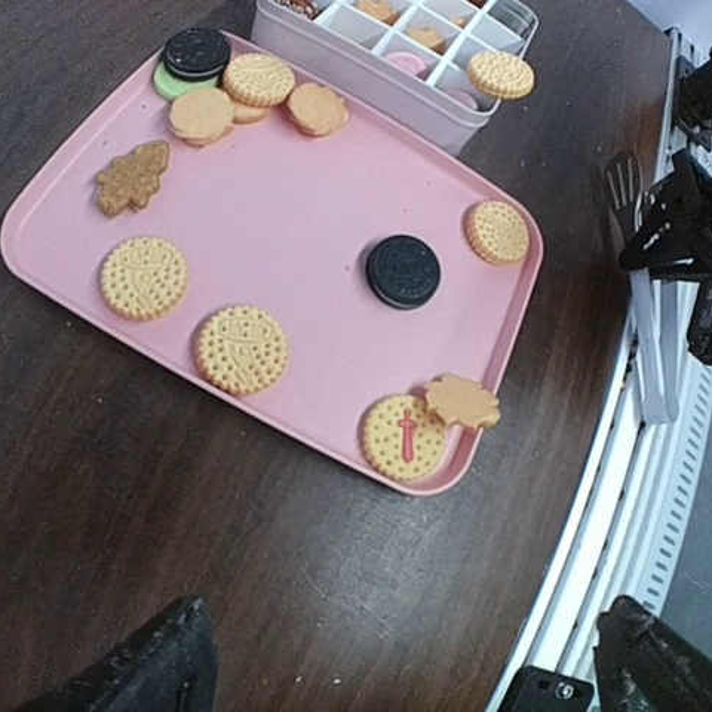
You point straight at the pink tray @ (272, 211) after moving 8.1 cm left and 5.8 cm up.
Looking down the gripper's axis, the fingertips are behind the pink tray by 23.2 cm.
The planar move that aligns the end effector with the round golden cookie @ (146, 270) is 13.8 cm left and 3.7 cm up.
